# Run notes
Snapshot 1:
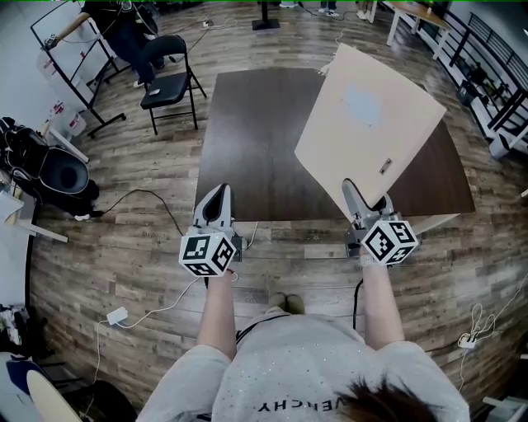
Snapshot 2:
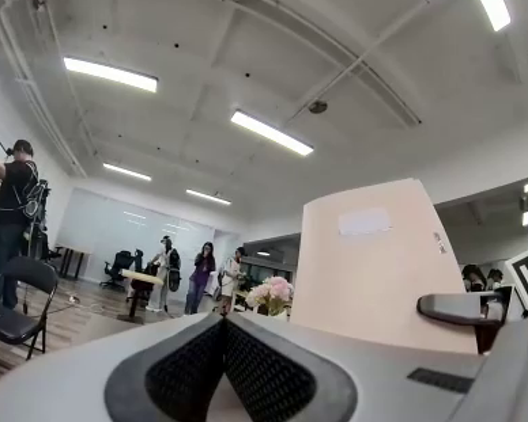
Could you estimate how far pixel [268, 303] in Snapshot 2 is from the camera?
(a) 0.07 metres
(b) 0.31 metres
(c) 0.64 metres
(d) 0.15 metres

(c) 0.64 metres

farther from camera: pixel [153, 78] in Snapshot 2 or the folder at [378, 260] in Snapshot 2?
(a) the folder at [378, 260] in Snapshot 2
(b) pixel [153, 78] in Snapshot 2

(b) pixel [153, 78] in Snapshot 2

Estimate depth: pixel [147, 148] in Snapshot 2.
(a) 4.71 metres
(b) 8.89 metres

(a) 4.71 metres

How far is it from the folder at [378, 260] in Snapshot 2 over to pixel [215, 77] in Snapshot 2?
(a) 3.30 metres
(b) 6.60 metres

(a) 3.30 metres

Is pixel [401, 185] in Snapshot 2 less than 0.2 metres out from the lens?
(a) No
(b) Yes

(a) No

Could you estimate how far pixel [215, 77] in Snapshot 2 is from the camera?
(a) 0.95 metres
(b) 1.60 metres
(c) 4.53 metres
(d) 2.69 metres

(d) 2.69 metres

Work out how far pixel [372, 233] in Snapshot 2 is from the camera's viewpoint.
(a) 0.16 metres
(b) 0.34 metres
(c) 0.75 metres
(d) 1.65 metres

(b) 0.34 metres

